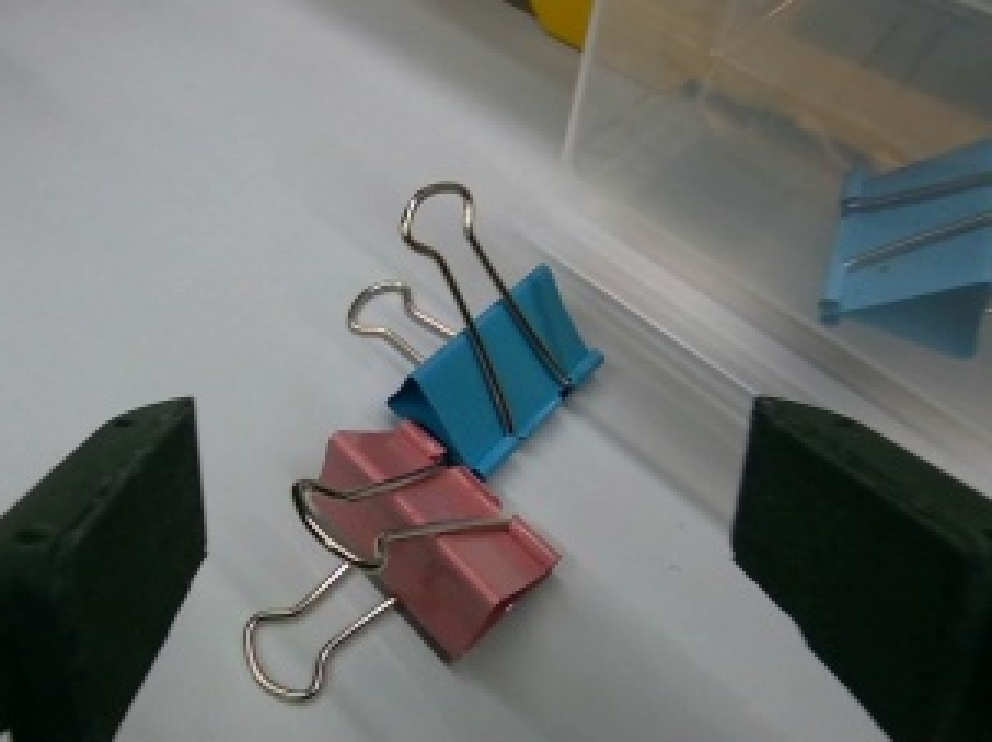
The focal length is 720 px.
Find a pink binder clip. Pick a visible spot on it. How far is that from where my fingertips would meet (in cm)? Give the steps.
Where the fingertips would meet: at (462, 435), depth: about 11.2 cm
Pink binder clip: at (399, 513), depth: about 12.5 cm
Ahead = object depth - fingertip depth = 12.5 - 11.2 = 1.3 cm
Right of the fingertips: about -1.0 cm
Down from the fingertips: about 1.4 cm
Straight-line distance = sqrt(ahead^2 + right^2 + down^2) = sqrt(1.3^2 + (-1.0)^2 + 1.4^2) = 2.2 cm
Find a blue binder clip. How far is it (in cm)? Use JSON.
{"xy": [911, 280], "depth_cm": 12.8}
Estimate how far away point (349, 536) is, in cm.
13.5
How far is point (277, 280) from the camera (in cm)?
17.8
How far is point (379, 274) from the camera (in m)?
0.179
